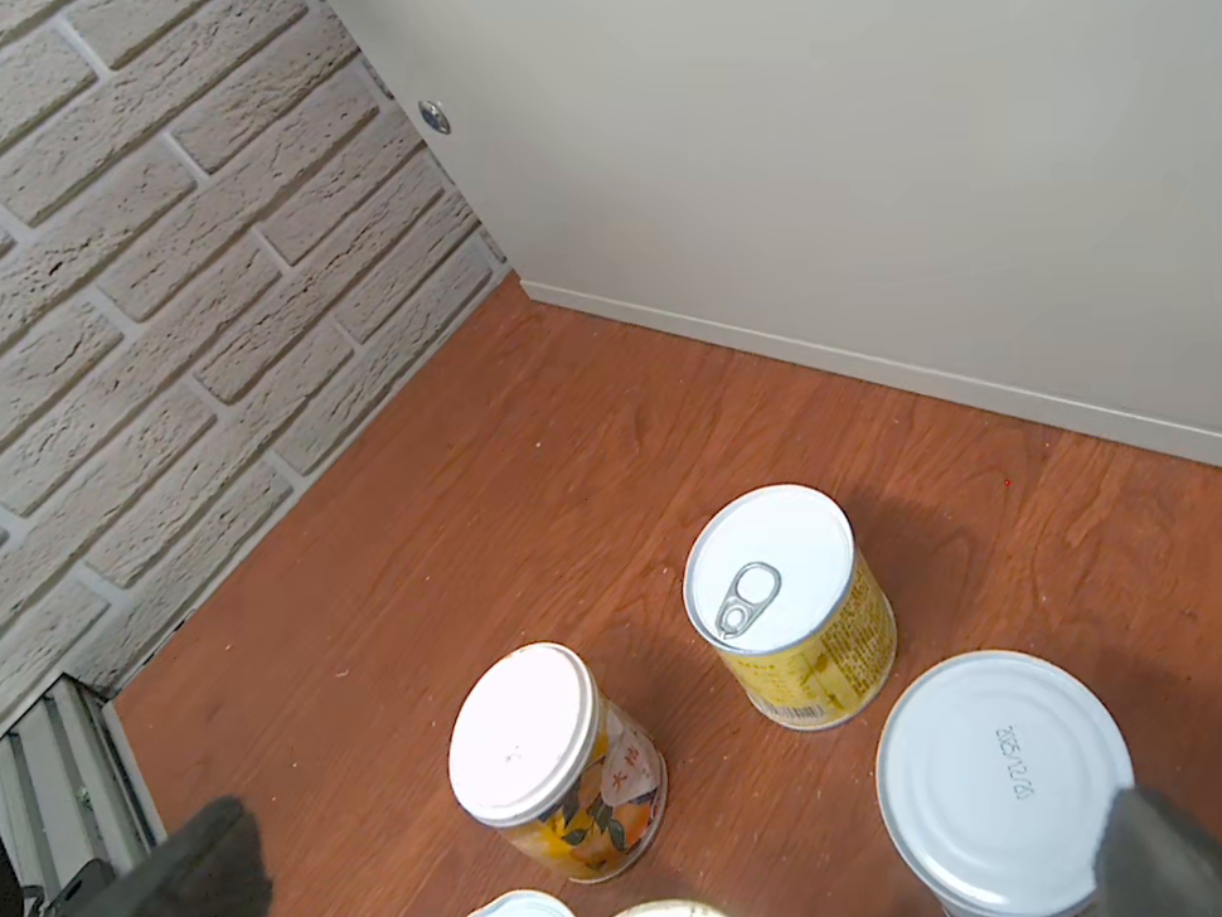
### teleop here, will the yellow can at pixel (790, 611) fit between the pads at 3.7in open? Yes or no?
yes

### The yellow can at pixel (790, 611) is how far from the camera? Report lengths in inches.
about 13.1in

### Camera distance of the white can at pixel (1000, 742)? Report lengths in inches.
about 10.5in

